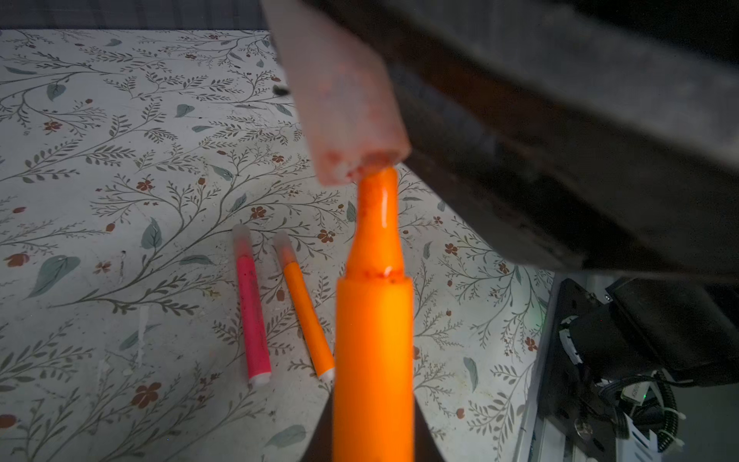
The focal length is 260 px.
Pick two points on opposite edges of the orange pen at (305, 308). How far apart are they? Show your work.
Actual span: about 13.6 cm
Endpoints: (279, 232), (330, 381)
Span in the image = sqrt((330 - 279)^2 + (381 - 232)^2) = 157 px
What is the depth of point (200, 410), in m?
0.17
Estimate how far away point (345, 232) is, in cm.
29.9
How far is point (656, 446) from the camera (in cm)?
26.2
